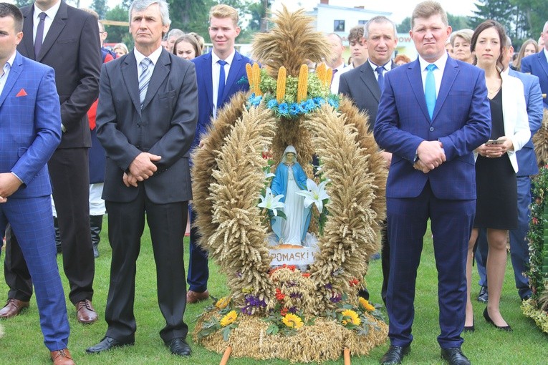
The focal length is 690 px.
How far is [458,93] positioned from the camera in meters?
4.85

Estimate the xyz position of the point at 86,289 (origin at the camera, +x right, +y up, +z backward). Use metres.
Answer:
(-1.70, -0.97, -6.26)

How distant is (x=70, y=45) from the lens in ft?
19.9

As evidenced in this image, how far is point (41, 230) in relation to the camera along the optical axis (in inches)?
192

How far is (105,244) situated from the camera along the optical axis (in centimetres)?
955

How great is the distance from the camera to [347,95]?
6.18 metres

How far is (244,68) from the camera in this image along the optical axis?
20.6 feet

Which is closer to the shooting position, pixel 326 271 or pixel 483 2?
pixel 326 271

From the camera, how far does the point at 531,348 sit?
17.8 ft

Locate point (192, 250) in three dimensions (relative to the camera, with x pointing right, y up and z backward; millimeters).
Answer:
(-784, -650, -6621)

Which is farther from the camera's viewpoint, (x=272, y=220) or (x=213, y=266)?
(x=213, y=266)

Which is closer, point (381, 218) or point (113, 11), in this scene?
point (381, 218)

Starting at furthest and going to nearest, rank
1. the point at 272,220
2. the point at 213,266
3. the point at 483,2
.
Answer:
the point at 483,2, the point at 213,266, the point at 272,220

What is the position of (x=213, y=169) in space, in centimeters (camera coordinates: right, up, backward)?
(-48, 11, -556)

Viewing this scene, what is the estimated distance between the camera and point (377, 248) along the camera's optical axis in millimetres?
5500

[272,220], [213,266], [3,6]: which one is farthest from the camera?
[213,266]

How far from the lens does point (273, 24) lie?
569cm

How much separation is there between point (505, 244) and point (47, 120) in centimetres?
383

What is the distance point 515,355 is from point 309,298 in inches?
63.9

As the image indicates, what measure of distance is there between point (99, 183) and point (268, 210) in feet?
14.3

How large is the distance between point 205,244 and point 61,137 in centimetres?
168

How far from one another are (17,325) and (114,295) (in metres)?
1.25

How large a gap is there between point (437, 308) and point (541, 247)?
47.0 inches
